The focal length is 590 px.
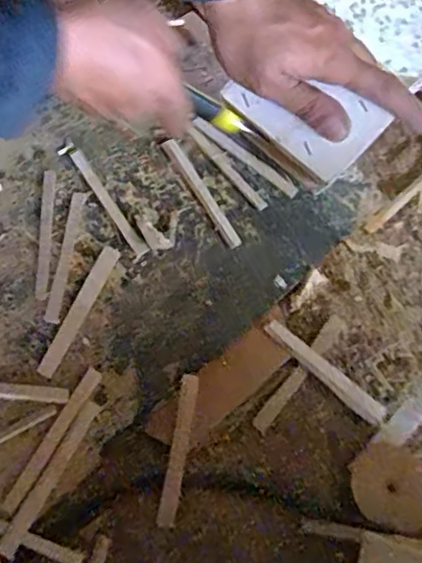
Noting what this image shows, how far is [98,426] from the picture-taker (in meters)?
0.362

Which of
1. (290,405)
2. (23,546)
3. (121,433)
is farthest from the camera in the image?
(290,405)

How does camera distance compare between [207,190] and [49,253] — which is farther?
[207,190]

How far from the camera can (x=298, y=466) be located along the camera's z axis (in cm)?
39.8

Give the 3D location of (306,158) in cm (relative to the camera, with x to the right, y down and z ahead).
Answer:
(6.3, -8.4, 40.8)

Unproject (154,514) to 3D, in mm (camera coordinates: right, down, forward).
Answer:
(-36, 136, 369)

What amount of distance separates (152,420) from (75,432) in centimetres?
4.8

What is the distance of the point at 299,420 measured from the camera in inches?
15.95

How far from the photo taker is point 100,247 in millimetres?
393

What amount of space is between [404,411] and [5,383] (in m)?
0.253

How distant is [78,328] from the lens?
37.6 cm

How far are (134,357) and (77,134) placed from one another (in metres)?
0.165

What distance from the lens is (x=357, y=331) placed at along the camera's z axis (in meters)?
0.427

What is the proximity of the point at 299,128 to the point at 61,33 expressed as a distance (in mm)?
178

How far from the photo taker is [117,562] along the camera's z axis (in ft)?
1.169

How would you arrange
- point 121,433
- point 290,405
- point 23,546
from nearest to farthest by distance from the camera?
point 23,546, point 121,433, point 290,405

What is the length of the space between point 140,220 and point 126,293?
0.052m

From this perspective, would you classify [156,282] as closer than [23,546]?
No

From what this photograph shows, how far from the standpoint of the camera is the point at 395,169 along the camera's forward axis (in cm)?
48.9

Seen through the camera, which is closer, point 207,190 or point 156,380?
point 156,380

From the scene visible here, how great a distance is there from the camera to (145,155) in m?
0.423

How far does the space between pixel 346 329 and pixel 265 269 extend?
66mm

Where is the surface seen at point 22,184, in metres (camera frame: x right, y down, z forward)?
(-0.131, -0.067, 0.393)
